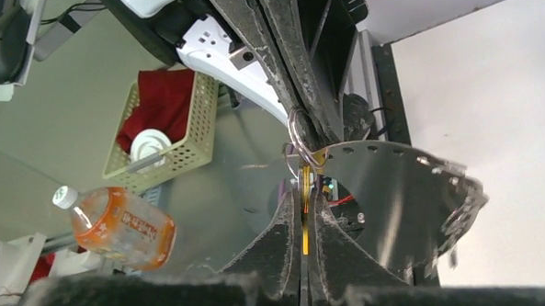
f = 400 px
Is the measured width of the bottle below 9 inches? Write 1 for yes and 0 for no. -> 1
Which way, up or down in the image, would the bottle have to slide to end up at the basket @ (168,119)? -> up
